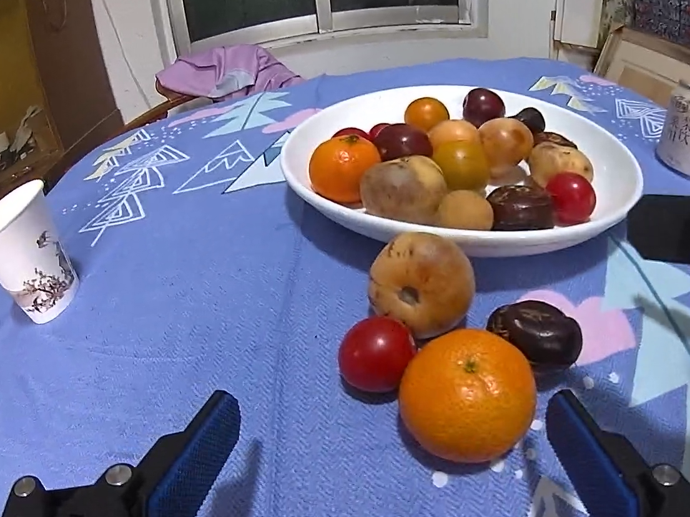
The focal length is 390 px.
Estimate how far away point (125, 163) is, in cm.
36.0
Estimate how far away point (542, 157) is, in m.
0.22
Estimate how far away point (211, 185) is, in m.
0.30
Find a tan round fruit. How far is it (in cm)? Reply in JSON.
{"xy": [421, 284], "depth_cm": 15.1}
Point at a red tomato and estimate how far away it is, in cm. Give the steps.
Position in the image: (376, 353)
Edges: (356, 390), (393, 319)
Apparent span = √((393 - 356)² + (390 - 319)²) = 80 px
Physical span ≈ 3.1 cm
Distance = focal length × physical span / apparent span = 390 × 3.1 / 80 = 15.1 cm
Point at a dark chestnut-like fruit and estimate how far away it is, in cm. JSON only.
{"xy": [534, 333], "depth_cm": 13.6}
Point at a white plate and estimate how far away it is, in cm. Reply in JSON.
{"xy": [616, 171], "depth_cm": 23.9}
